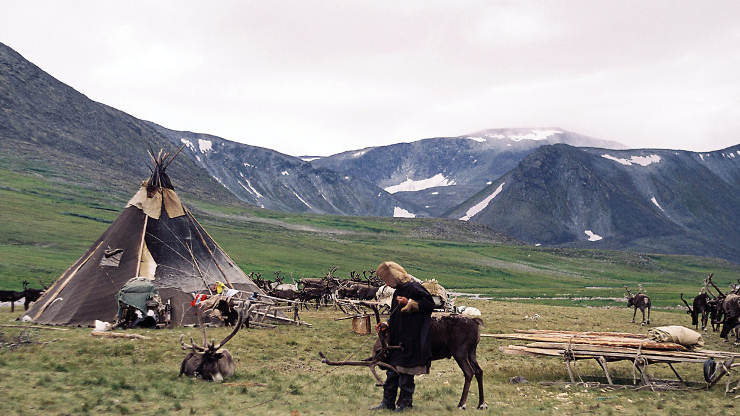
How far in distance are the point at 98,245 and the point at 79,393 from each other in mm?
16051

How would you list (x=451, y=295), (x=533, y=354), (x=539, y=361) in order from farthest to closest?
(x=451, y=295), (x=539, y=361), (x=533, y=354)

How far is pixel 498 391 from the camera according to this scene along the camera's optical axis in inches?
599

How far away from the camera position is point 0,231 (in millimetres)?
70938

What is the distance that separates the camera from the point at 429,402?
44.2ft

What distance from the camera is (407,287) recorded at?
12.5 meters

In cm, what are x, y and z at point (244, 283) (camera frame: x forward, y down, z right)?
(2941, 419, -695)

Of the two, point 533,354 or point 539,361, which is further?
point 539,361

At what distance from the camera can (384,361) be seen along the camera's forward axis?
12469mm

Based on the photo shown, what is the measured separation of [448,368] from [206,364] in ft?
28.3

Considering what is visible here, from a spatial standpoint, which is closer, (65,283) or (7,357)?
(7,357)

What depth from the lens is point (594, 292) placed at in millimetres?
75562

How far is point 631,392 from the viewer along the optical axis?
15039mm

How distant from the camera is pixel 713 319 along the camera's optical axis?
99.1 ft

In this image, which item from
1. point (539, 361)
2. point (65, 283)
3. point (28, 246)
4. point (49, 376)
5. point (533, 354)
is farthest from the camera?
point (28, 246)

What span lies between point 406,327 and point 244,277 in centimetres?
1967

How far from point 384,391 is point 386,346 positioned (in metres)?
1.19

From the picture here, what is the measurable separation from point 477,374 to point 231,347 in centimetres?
1097

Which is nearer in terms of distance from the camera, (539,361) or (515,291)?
(539,361)

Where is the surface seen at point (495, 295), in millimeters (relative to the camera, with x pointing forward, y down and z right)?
(64688, 10668, 15203)

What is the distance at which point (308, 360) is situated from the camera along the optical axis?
1983 cm

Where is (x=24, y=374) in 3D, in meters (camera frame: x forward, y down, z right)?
(13.55, 4.23, -8.80)

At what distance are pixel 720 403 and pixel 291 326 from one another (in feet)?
63.5
